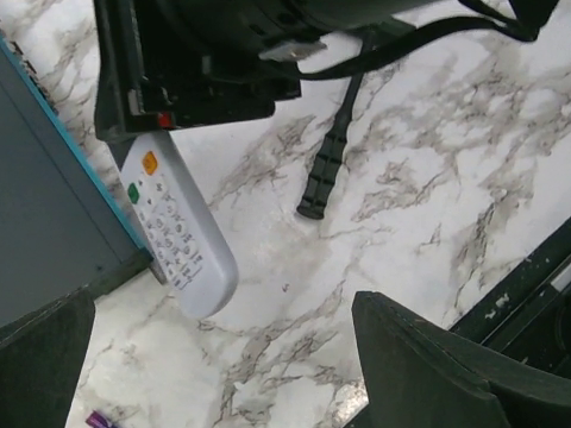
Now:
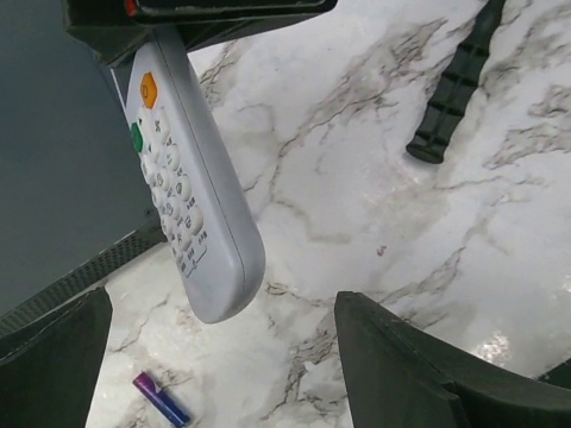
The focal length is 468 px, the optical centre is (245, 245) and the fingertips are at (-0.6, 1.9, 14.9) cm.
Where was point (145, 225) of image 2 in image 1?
[97, 279]
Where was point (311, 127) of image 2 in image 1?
[223, 195]
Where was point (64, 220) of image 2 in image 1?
[19, 281]
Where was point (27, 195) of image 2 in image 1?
out of view
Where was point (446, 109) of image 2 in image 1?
[322, 180]
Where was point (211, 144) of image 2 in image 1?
[197, 199]
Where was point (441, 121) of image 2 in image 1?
[319, 189]
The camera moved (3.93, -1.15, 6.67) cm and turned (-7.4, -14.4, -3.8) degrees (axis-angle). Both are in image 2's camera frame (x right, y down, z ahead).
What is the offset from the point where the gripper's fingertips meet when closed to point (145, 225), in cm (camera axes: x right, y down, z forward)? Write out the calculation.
Match in image 1: (97, 279)
Lens distortion: small
Without the rotation = (97, 279) rotated by (7.4, 14.4, 3.8) degrees = (219, 212)
Disparity in x = 219 - 145 = 74 px
Pixels from centre = 219 - 245 = -26 px
Depth = (focal length * move right - pixels from centre * move ahead) / disparity = (468 * 3.93 - (-26) * 6.67) / 74 = (1839.24 - (-173.42)) / 74 = 2012.66 / 74 = 27.2 cm
Right of the camera = (x - centre x) * depth / focal length = (145 - 245) * 27.2 / 468 = -5.8 cm
Down from the camera = (y - centre y) * depth / focal length = (225 - 245) * 27.2 / 468 = -1.2 cm
Offset = (right, down, depth) - fingertips = (-5.8, -1.2, 27.2) - (-0.6, 1.9, 14.9) = (-5.2, -3.1, 12.3) cm
If I closed now, would that point be between the fingertips? no
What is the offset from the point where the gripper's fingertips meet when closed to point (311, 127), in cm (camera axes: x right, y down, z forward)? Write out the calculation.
Match in image 1: (223, 195)
Lens distortion: small
Without the rotation = (223, 195) rotated by (7.4, 14.4, 3.8) degrees = (349, 133)
Disparity in x = 349 - 311 = 38 px
Pixels from centre = 349 - 245 = 104 px
Depth = (focal length * move right - pixels from centre * move ahead) / disparity = (468 * 3.93 - 104 * 6.67) / 38 = (1839.24 - 693.68) / 38 = 1145.56 / 38 = 30.1 cm
Right of the camera = (x - centre x) * depth / focal length = (311 - 245) * 30.1 / 468 = 4.2 cm
Down from the camera = (y - centre y) * depth / focal length = (127 - 245) * 30.1 / 468 = -7.6 cm
Offset = (right, down, depth) - fingertips = (4.2, -7.6, 30.1) - (-0.6, 1.9, 14.9) = (4.8, -9.5, 15.2) cm
If I closed now, would that point be between the fingertips? no
